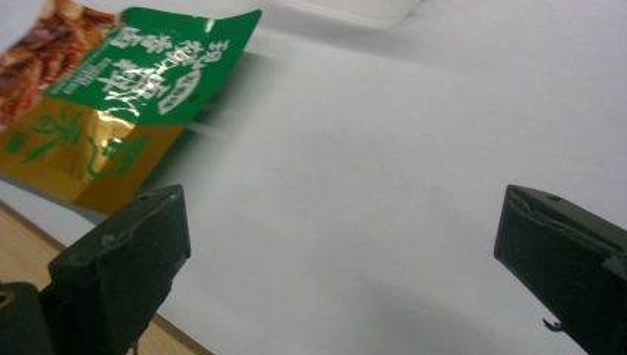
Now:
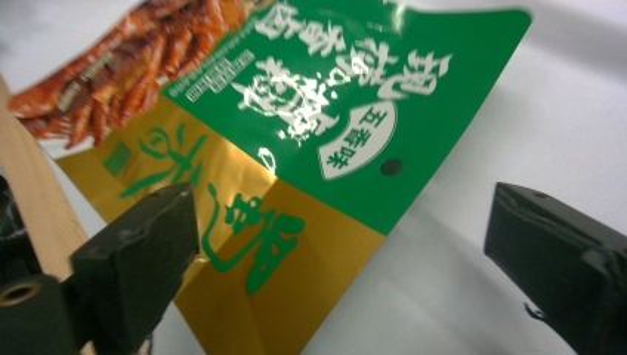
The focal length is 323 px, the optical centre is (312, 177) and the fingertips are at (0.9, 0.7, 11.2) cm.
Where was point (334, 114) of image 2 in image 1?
[167, 84]
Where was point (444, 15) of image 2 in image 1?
[230, 18]
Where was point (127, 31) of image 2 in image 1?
[8, 63]
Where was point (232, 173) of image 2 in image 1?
[104, 128]
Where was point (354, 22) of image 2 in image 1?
[177, 32]
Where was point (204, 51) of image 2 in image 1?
[74, 63]
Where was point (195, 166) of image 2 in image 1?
[77, 130]
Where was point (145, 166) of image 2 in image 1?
[39, 140]
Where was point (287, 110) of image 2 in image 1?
[137, 87]
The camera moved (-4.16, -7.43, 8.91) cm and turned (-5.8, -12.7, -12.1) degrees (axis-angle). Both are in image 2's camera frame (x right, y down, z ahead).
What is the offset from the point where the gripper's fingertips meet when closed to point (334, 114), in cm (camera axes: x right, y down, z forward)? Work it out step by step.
Match in image 1: (167, 84)
Lens distortion: small
Corrected for the turn = (167, 84) rotated by (5.8, 12.7, 12.1) degrees = (267, 34)
Disparity in y = 34 - 114 = -80 px
Pixels from centre = 34 - 177 = -143 px
Depth = (focal length · move down - pixels from centre · move ahead) / disparity = (323 · (-7.43) - (-143) · 8.91) / (-80) = (-2399.89 - (-1274.13)) / (-80) = -1125.76 / (-80) = 14.1 cm
Right of the camera = (x - centre x) · depth / focal length = (334 - 312) · 14.1 / 323 = 1.0 cm
Down from the camera = (y - centre y) · depth / focal length = (114 - 177) · 14.1 / 323 = -2.8 cm
From the fingertips = (right, down, depth) - fingertips = (1.0, -2.8, 14.1) - (0.9, 0.7, 11.2) = (0.1, -3.5, 2.9) cm
Between the fingers? no
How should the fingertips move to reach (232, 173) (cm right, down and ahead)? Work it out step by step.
Match in image 1: (104, 128)
Lens distortion: small
Corrected for the turn = (104, 128) rotated by (5.8, 12.7, 12.1) degrees = (206, 68)
Disparity in y = 68 - 173 = -105 px
Pixels from centre = 68 - 177 = -109 px
Depth = (focal length · move down - pixels from centre · move ahead) / disparity = (323 · (-7.43) - (-109) · 8.91) / (-105) = (-2399.89 - (-971.19)) / (-105) = -1428.7 / (-105) = 13.6 cm
Right of the camera = (x - centre x) · depth / focal length = (232 - 312) · 13.6 / 323 = -3.4 cm
Down from the camera = (y - centre y) · depth / focal length = (173 - 177) · 13.6 / 323 = -0.2 cm
From the fingertips = (right, down, depth) - fingertips = (-3.4, -0.2, 13.6) - (0.9, 0.7, 11.2) = (-4.3, -0.9, 2.4) cm
Between the fingers? no
